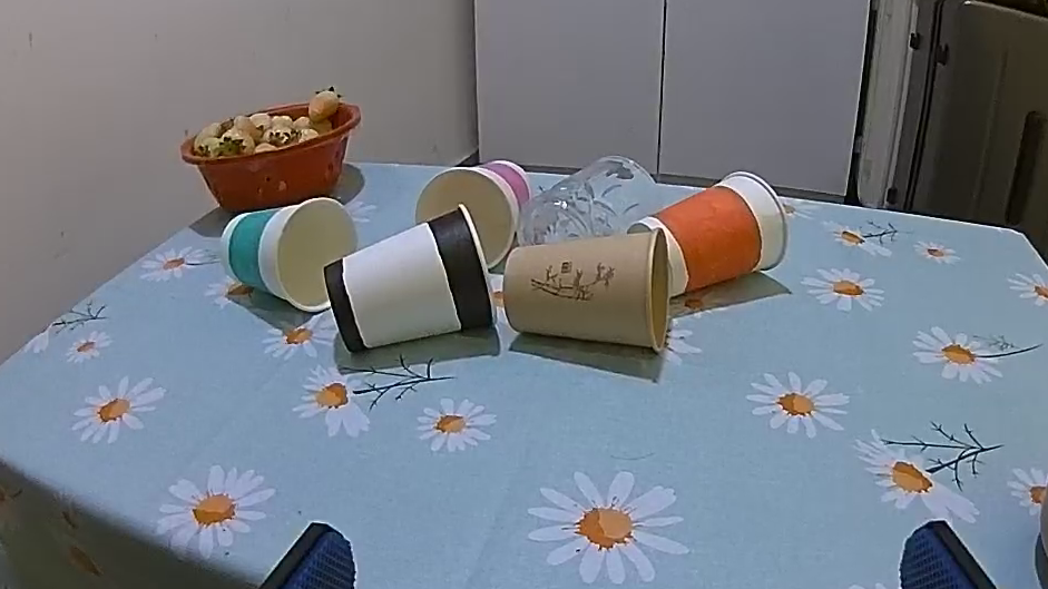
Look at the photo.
Where in the image do you see the black-banded white cup, and how far from the camera (in centimeters)? Write N/A for anything that's not in the picture.
Answer:
(409, 293), 37.3 cm
Point to the brown cup, then give the depth in centimeters. Write N/A for anything that's not in the picture.
Answer:
(593, 301), 37.3 cm
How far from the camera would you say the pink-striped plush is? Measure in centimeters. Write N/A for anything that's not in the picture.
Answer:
N/A
At which pixel can you see the orange cup, and how far away, in centimeters? Write N/A for anything that's not in the picture.
Answer:
(721, 243), 43.8 cm
At what distance from the camera does the teal-banded cup appear? Measure in centimeters. Write N/A for anything that's not in the picture.
Answer:
40.0 cm
